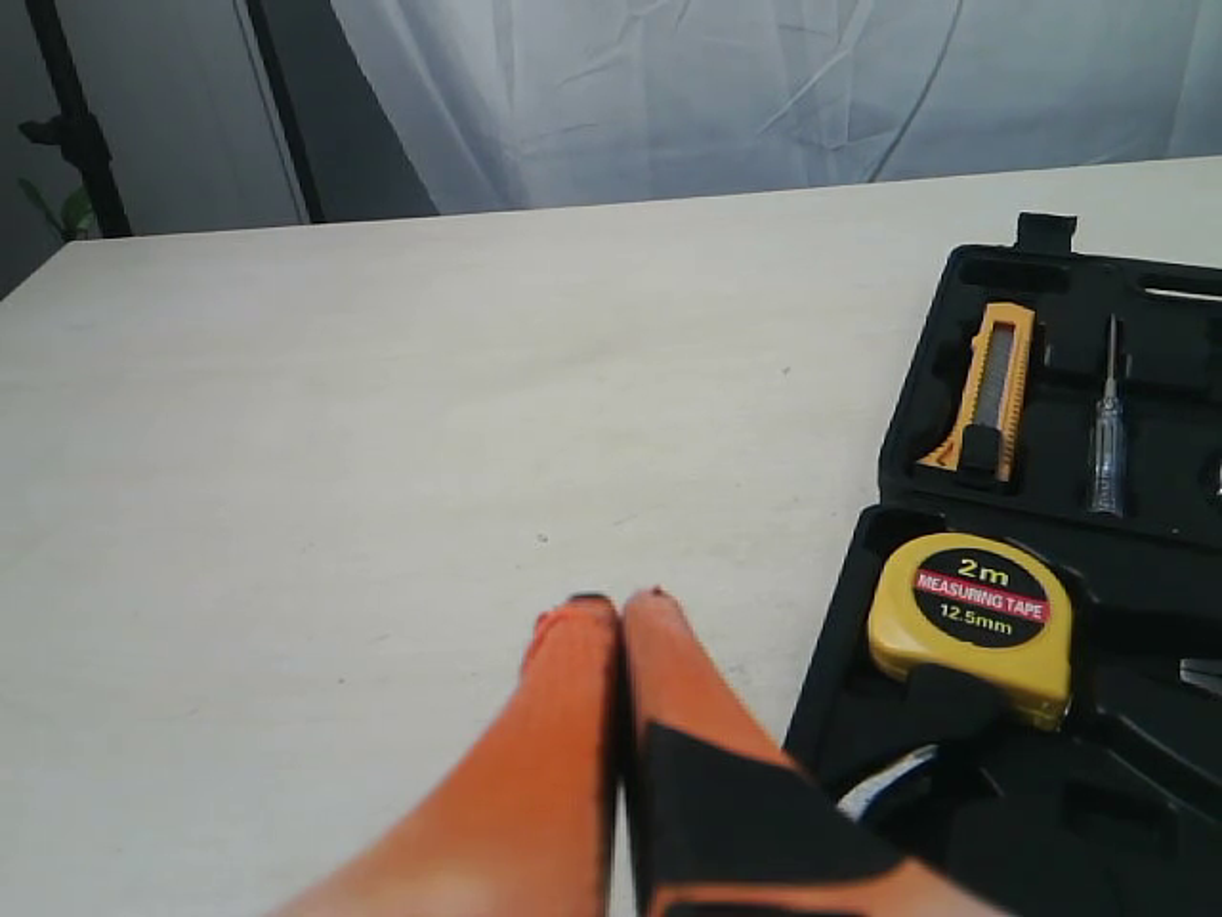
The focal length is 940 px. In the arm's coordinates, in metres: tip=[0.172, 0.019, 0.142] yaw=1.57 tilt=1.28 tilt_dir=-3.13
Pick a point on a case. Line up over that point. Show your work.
Case: at (854, 633)
Going straight down, the gripper lands: below the image
Error right in the image: about 0.076 m
Error up in the image: about 0.134 m
Image right, in the arm's axes = (cos(yaw), sin(yaw)) = (cos(1.57), sin(1.57)) = (0.001, 1.000)
Image up, in the arm's axes = (-sin(yaw), cos(yaw)) = (-1.000, 0.001)
Move = error right * image right + error up * image up = 0.076 * (0.001, 1.000) + 0.134 * (-1.000, 0.001) = (-0.134, 0.076) m
Goal = tip + move = (0.172, 0.019) + (-0.134, 0.076) = (0.038, 0.095) m
Distance to move = sqrt((-0.134)^2 + 0.076^2) = 0.154 m
Lined up already (within 0.02 m)? 0.154 >= 0.02, so no
